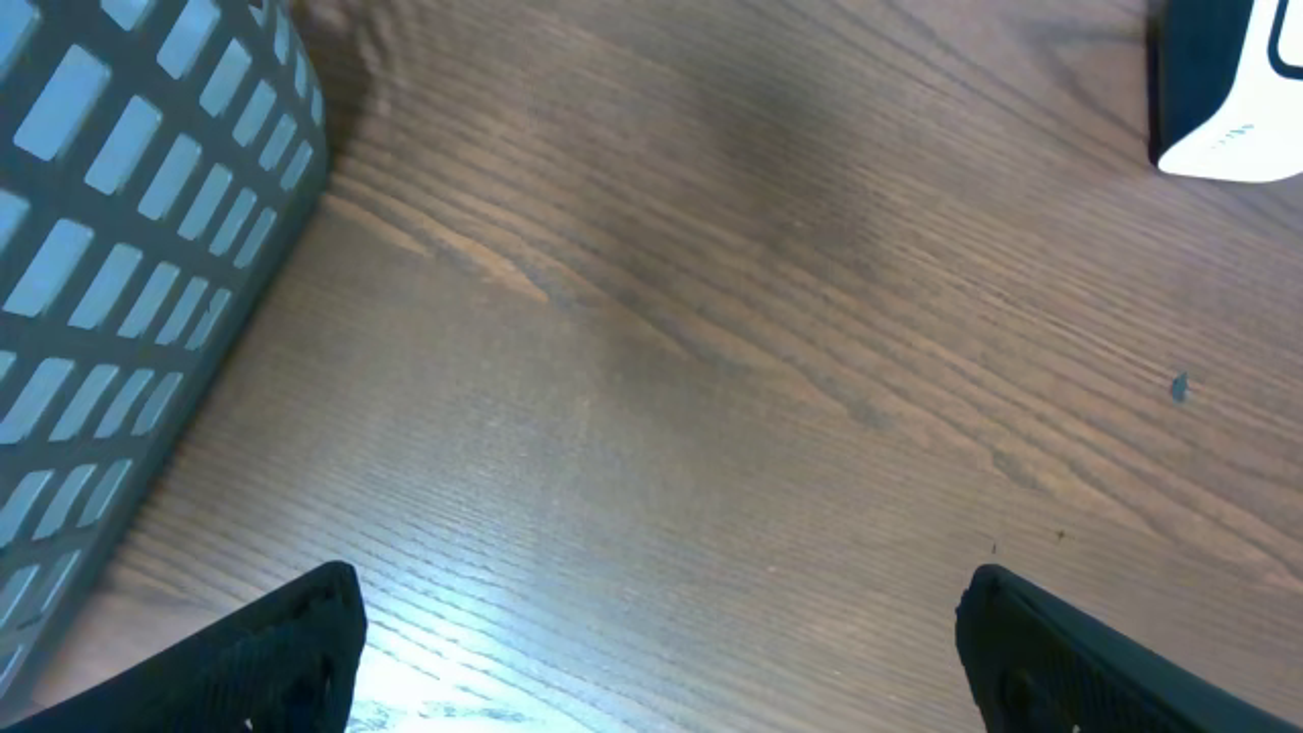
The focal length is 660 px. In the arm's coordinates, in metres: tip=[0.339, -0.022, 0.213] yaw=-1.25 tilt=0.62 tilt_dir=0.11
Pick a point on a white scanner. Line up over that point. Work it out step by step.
White scanner: pixel (1226, 92)
Where the gripper would land: (584, 509)
Gap right in the picture ≈ 0.308 m
Gap up in the picture ≈ 0.205 m
Picture right, in the arm's axes = (cos(yaw), sin(yaw)) = (cos(-1.25), sin(-1.25)) = (0.315, -0.949)
Picture up, in the arm's axes = (-sin(yaw), cos(yaw)) = (0.949, 0.315)
Move = gap right · picture right + gap up · picture up = 0.308 · (0.315, -0.949) + 0.205 · (0.949, 0.315) = (0.292, -0.228) m
Target = tip + move = (0.339, -0.022) + (0.292, -0.228) = (0.631, -0.250) m
Length of the move = √(0.292² + (-0.228)²) = 0.370 m
Lined up to begin with (within 0.02 m)? 0.370 ≥ 0.02, so no
